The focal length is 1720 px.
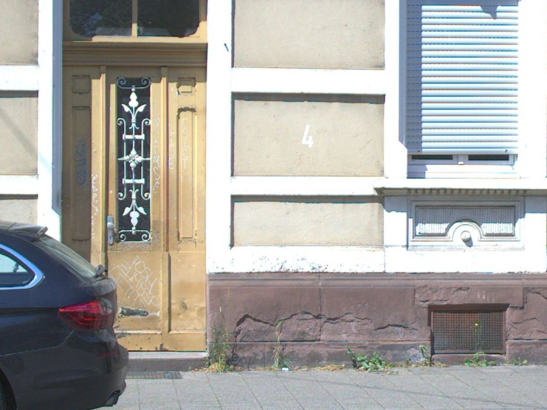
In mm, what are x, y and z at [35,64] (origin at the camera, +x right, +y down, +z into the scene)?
(-2095, -1230, 15269)

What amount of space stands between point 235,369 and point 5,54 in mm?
3427

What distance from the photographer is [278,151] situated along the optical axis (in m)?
15.5

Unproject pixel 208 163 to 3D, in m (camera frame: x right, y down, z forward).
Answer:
(-0.59, -0.38, 15.70)

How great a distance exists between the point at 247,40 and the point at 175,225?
5.87 feet

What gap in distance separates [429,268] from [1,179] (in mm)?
3898

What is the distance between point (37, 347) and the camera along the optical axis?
10.5 m

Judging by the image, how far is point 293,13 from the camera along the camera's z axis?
15466 mm

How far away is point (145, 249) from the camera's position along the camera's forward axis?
51.2ft

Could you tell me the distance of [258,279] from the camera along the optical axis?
605 inches

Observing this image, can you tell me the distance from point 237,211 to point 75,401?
199 inches

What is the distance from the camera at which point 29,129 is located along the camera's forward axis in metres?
15.3

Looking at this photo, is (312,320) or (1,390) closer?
(1,390)

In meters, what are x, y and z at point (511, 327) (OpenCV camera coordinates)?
(2.16, 1.11, 15.56)

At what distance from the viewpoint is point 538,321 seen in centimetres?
1553

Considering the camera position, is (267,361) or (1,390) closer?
(1,390)

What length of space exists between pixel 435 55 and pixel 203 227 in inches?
105

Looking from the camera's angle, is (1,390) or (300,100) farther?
(300,100)

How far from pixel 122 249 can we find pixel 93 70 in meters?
1.62

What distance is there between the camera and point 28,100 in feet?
50.1

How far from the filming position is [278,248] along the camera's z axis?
50.7ft
